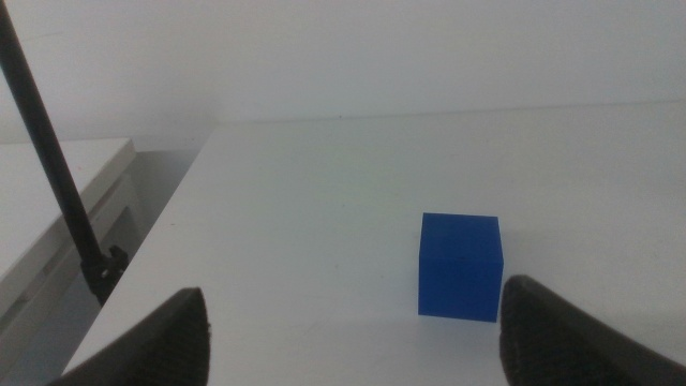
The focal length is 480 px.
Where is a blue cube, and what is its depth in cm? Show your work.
Location: (461, 250)
Opposite edges: (457, 317), (463, 215)
Size in the image = √((463 - 457)² + (317 - 215)²) = 102 px
Physical size ≈ 6.8 cm
Depth = focal length × physical size / size in the image = 480 × 6.8 / 102 = 32.0 cm
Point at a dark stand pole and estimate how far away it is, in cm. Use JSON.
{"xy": [103, 268], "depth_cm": 45.2}
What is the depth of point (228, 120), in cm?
64.6
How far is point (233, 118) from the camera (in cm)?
64.5
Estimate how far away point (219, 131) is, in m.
0.652
